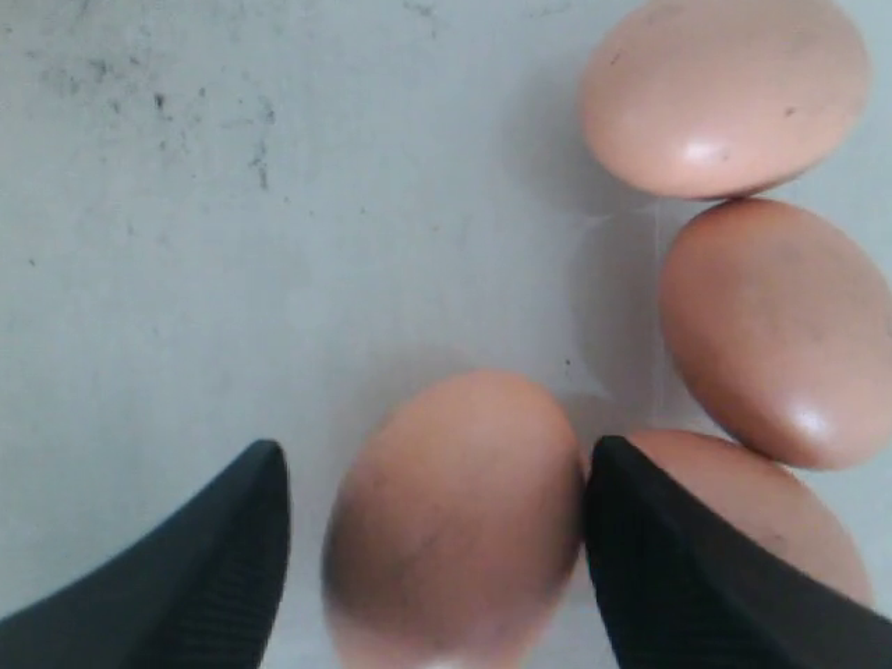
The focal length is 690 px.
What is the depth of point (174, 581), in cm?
7.5
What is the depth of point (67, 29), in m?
0.127
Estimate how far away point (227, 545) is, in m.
0.089
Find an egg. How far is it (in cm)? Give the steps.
Location: (714, 98)
Edge pixels: (580, 99), (867, 99)
Apparent size = 867 - 580 = 287 px
Physical size ≈ 5.2 cm
Depth = focal length × physical size / apparent size = 690 × 5.2 / 287 = 12.5 cm
